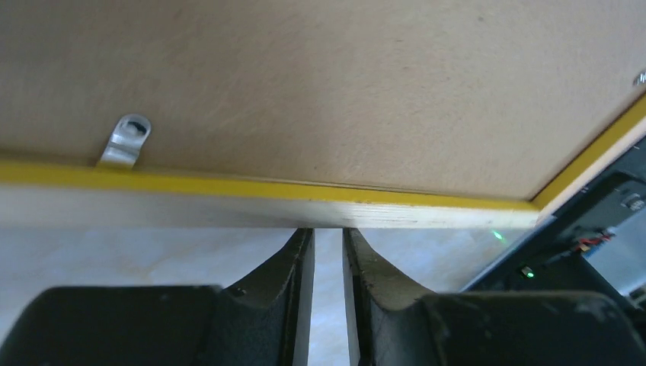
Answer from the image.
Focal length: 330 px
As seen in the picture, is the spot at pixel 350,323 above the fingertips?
No
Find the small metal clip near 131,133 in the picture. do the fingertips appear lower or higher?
Lower
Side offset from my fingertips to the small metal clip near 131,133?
Left 5.5 cm
